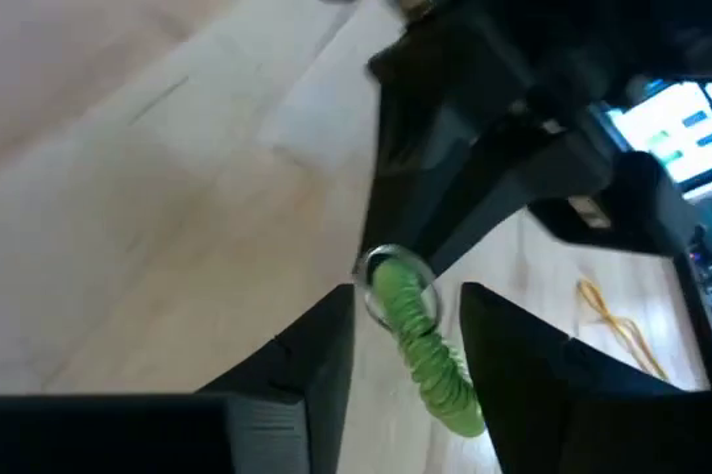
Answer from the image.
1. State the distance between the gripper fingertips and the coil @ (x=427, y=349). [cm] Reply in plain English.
The separation between the fingertips and the coil @ (x=427, y=349) measures 1.3 cm.
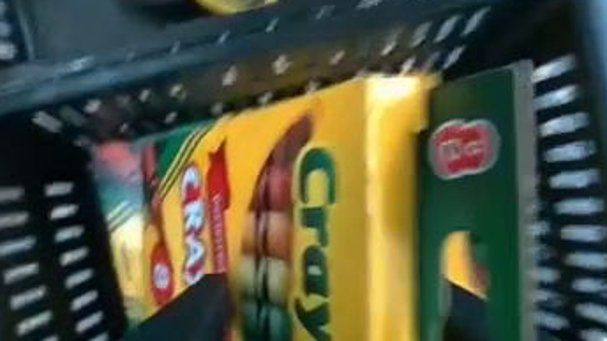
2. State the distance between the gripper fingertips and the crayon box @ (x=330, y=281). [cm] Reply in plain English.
The separation between the fingertips and the crayon box @ (x=330, y=281) measures 2.8 cm.
